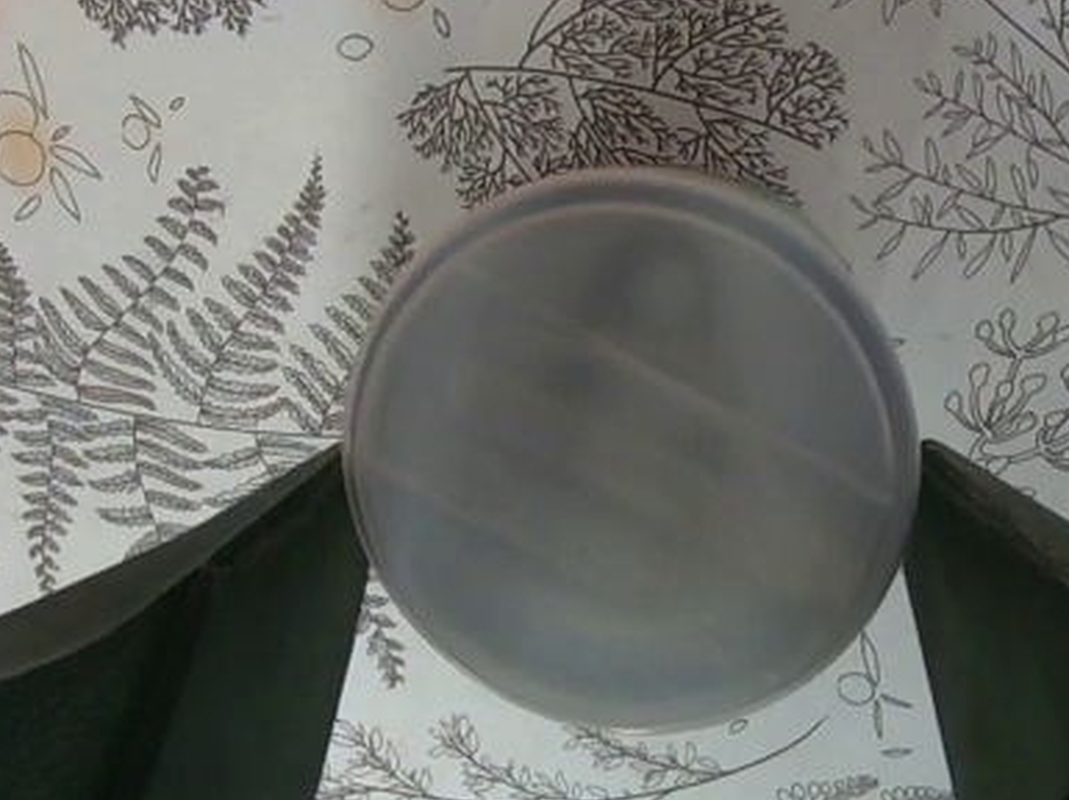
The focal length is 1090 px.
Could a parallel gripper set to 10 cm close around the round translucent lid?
yes
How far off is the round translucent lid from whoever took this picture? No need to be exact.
13 cm
